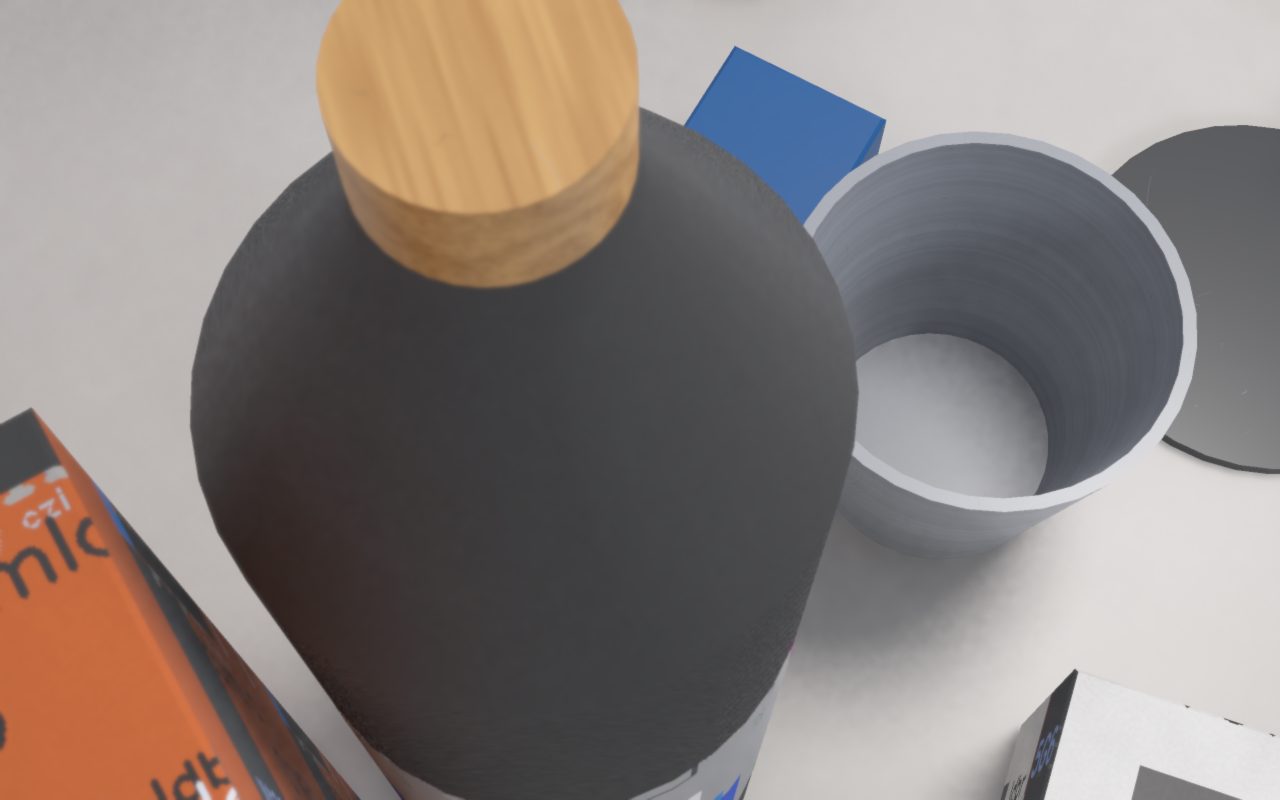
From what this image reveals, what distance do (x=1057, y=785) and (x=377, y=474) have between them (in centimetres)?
23.2

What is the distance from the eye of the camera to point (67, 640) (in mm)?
193

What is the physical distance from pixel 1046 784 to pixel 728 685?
0.525 feet

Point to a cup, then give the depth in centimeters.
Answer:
(998, 336), 49.1 centimeters

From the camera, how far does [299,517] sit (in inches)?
8.80

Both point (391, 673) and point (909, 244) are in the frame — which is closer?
point (391, 673)

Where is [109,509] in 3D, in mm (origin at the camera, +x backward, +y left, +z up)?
(-225, 64, -13)

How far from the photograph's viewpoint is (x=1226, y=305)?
1.647ft

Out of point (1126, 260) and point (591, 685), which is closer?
point (591, 685)

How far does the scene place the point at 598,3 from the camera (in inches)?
6.98

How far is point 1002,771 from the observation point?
0.461m

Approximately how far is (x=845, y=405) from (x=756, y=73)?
25.3 cm

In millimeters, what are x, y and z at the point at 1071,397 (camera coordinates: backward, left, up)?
(-474, -109, 1)

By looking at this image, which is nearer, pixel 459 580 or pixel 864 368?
pixel 459 580

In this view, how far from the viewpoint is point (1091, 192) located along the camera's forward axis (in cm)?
43.1

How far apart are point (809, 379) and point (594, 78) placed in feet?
0.228

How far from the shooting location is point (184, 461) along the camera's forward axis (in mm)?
490

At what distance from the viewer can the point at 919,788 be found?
46.0 centimetres
